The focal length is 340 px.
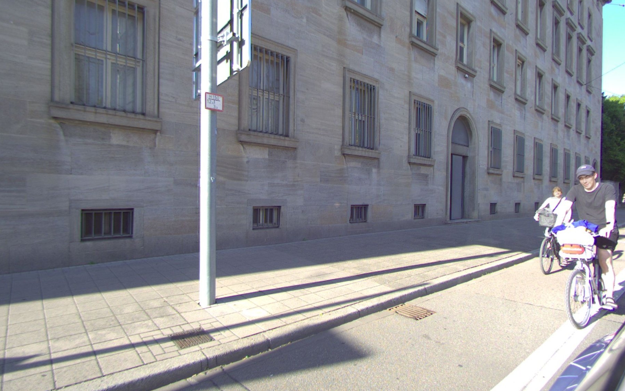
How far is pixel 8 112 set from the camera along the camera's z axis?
5.06 m

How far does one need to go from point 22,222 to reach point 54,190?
62cm

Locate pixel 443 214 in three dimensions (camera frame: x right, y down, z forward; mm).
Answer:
(5178, 740, 13622)

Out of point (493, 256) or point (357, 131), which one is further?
point (357, 131)

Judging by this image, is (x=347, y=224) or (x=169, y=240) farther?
(x=347, y=224)

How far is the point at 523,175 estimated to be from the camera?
63.1ft

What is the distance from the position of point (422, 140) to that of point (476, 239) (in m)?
4.50

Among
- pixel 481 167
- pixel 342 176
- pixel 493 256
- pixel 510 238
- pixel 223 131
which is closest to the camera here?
pixel 223 131

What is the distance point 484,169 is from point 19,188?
16.6 m

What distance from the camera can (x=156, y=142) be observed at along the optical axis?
6.46 meters

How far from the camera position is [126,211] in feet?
20.6

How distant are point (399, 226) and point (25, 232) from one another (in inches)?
385

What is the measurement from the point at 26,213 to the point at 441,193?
1256 cm

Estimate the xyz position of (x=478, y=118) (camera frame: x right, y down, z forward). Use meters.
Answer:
(7.51, -3.35, 15.51)

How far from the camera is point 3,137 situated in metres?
5.03

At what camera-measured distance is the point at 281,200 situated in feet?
27.6

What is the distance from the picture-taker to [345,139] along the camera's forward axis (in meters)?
9.79

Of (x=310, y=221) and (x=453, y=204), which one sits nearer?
(x=310, y=221)

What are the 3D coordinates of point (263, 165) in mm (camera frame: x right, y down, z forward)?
(-1160, -692, 8043)

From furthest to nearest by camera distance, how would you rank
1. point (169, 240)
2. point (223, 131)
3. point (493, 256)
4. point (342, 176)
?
point (342, 176), point (493, 256), point (223, 131), point (169, 240)

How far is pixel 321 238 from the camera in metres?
9.19

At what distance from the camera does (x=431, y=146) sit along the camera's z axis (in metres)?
12.9

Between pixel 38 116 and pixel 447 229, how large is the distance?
1141 centimetres
